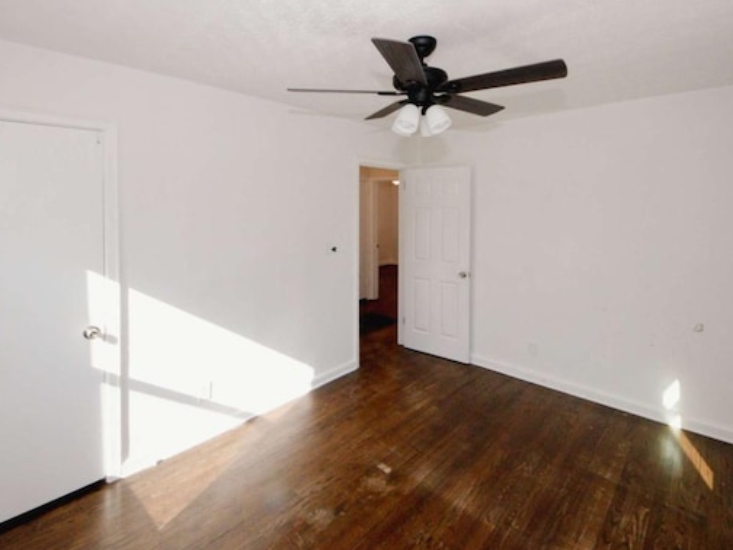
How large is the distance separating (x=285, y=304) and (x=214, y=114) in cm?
153

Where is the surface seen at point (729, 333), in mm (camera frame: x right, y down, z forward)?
(2574, 418, 2888)

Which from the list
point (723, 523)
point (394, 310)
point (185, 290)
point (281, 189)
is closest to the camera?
point (723, 523)

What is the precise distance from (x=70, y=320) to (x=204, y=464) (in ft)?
3.94

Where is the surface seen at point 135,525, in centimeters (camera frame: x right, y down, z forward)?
(-120, 131, 221)

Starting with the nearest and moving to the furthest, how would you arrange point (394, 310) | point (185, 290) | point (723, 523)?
point (723, 523)
point (185, 290)
point (394, 310)

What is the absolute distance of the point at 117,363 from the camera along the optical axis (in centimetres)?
259

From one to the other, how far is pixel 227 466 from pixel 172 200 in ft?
5.78

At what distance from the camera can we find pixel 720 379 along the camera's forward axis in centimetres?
294

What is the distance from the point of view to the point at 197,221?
9.56ft

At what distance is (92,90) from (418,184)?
10.1ft

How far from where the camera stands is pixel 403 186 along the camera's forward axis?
481 cm

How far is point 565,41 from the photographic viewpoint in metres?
2.16

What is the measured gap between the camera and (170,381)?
2.87m

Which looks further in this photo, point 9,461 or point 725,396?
point 725,396

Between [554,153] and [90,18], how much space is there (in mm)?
3355

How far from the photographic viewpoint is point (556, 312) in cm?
378

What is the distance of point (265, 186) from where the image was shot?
3332 millimetres

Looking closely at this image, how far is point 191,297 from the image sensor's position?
2928 mm

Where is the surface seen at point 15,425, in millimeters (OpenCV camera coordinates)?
(-1831, 788, 2248)

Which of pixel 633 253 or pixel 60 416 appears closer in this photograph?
pixel 60 416

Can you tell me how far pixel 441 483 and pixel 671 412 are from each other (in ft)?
6.69
